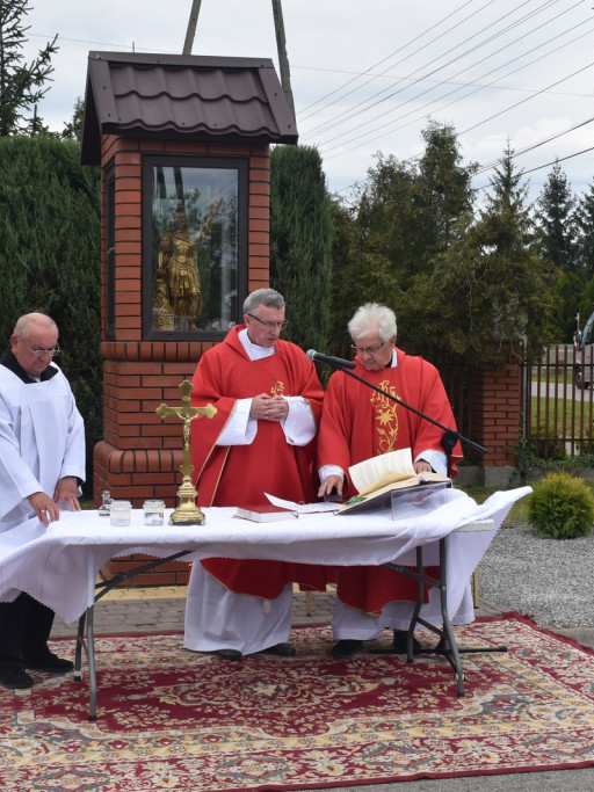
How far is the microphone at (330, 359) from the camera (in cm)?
518.8
